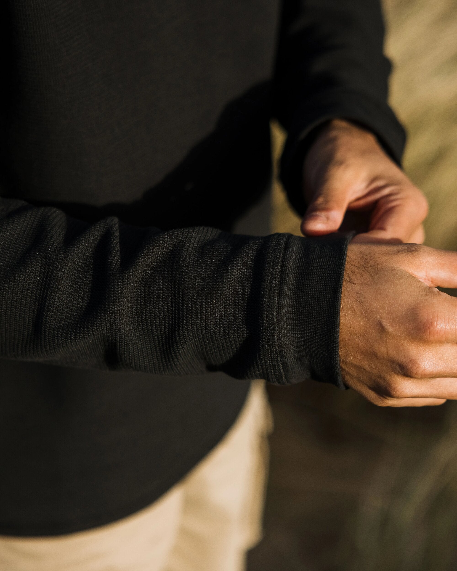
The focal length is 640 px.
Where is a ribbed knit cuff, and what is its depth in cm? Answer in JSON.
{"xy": [311, 308], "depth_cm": 38.8}
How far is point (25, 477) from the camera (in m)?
0.540
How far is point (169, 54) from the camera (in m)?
0.488
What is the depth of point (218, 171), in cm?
55.9
